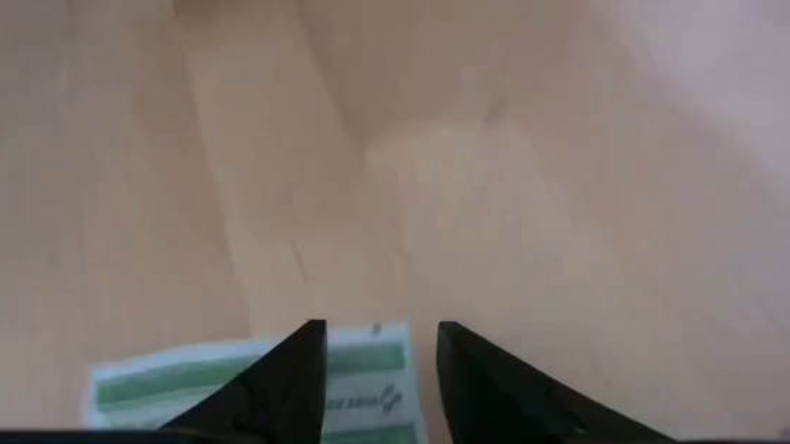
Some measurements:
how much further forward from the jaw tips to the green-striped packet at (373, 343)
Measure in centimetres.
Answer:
Estimated 0.7 cm.
